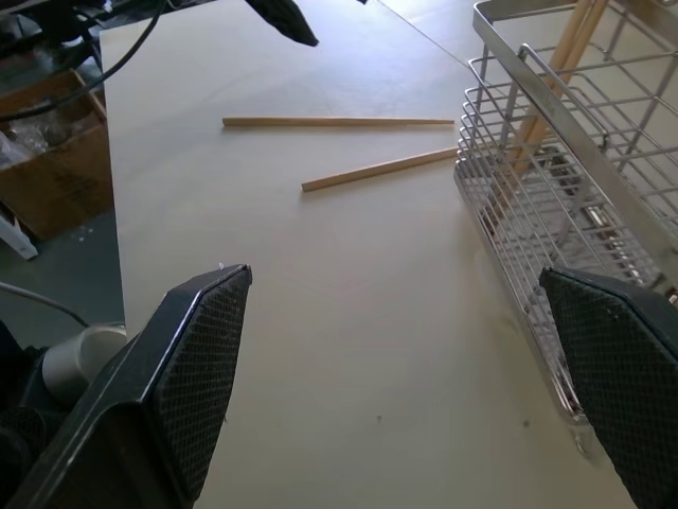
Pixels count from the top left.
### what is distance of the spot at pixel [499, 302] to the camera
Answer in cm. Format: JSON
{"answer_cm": 27.2}

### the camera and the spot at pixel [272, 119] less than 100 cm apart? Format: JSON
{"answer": true}

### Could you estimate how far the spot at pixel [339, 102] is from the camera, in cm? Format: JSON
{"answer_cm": 44.9}

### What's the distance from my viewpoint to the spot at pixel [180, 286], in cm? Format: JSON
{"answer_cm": 8.0}

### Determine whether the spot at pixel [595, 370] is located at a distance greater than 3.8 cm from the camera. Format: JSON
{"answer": true}

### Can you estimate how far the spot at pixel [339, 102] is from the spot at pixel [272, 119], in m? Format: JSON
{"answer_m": 0.076}

